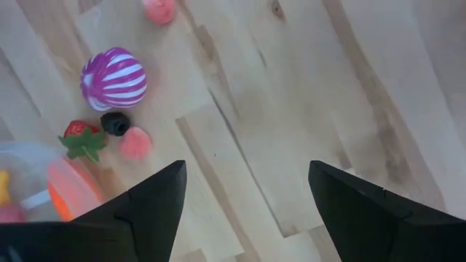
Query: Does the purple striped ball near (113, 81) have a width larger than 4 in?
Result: no
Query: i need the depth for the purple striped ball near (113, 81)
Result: The camera is 184 mm from the purple striped ball near (113, 81).
